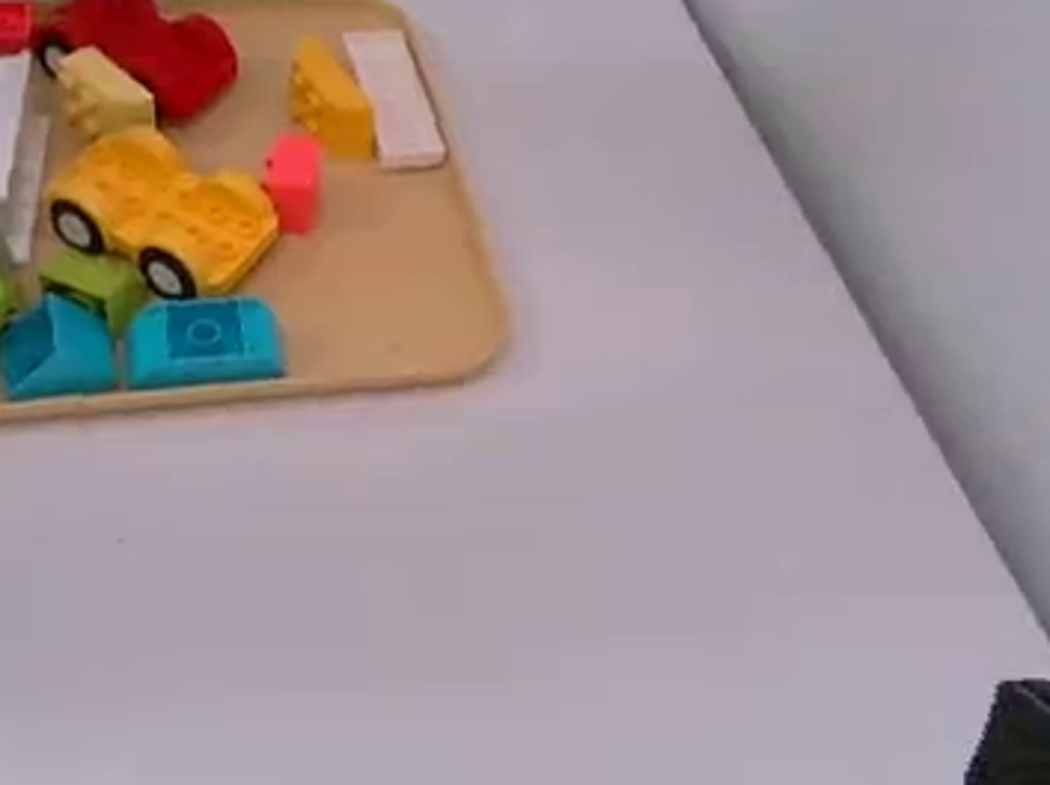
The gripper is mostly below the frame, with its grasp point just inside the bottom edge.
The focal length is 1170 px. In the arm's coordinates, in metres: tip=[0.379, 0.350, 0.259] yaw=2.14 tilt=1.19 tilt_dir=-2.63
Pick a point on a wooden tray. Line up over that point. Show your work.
Wooden tray: at (385, 322)
Where the gripper would land: below the picture
Error right in the picture ≈ 0.019 m
Error up in the picture ≈ 0.308 m
Picture right, in the arm's axes = (cos(yaw), sin(yaw)) = (cos(2.14), sin(2.14)) = (-0.539, 0.842)
Picture up, in the arm's axes = (-sin(yaw), cos(yaw)) = (-0.842, -0.539)
Move = error right × picture right + error up × picture up = 0.019 × (-0.539, 0.842) + 0.308 × (-0.842, -0.539) = (-0.270, -0.150) m
Goal = tip + move = (0.379, 0.350) + (-0.270, -0.150) = (0.109, 0.200) m
Distance to move = √((-0.270)² + (-0.150)²) = 0.309 m
Lined up to begin with (within 0.02 m)? 0.309 ≥ 0.02, so no
